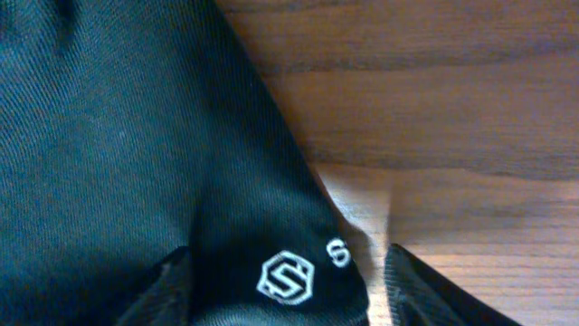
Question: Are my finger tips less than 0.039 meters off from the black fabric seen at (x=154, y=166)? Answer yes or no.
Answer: No.

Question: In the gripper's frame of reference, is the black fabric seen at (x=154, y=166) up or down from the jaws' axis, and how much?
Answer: Move the gripper 0.031 meters up.

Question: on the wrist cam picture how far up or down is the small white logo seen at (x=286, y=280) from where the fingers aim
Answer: 0.004 meters down in the wrist view.

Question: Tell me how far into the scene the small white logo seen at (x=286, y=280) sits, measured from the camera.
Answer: The depth is 0.096 meters.

